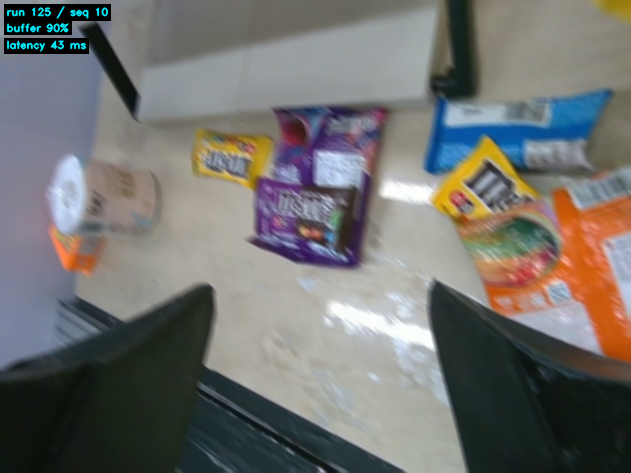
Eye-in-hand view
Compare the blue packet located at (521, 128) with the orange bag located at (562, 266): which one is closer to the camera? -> The orange bag
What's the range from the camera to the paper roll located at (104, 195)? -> 516 millimeters
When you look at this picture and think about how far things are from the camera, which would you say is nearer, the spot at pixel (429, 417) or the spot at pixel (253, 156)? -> The spot at pixel (429, 417)
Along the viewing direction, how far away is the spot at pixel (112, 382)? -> 76 millimeters
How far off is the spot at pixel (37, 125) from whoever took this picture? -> 671 millimeters
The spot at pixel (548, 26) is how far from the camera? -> 293 millimeters
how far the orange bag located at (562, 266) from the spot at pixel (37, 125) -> 811 millimeters
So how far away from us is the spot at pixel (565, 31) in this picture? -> 287 millimeters
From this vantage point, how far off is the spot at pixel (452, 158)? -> 314 millimeters
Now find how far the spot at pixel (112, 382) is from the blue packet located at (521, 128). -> 295 millimeters
